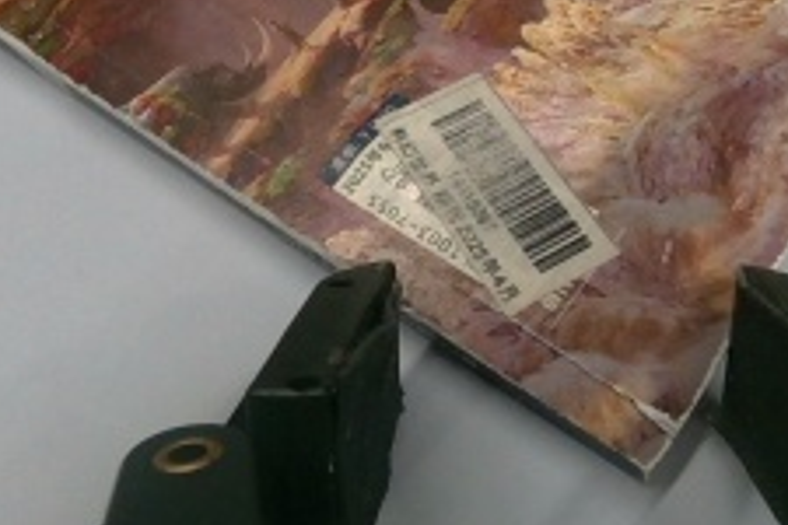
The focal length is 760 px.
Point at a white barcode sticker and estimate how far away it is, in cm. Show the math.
Pixel: (502, 194)
Endpoints: (447, 225), (542, 153)
Size in pixels = √((542 − 447)² + (225 − 153)²) = 119 px
True size ≈ 2.0 cm
Depth = focal length × true size / size in pixels = 760 × 2.0 / 119 = 12.8 cm
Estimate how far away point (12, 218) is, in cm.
12.4
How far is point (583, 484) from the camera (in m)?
0.104
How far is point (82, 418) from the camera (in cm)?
10.8
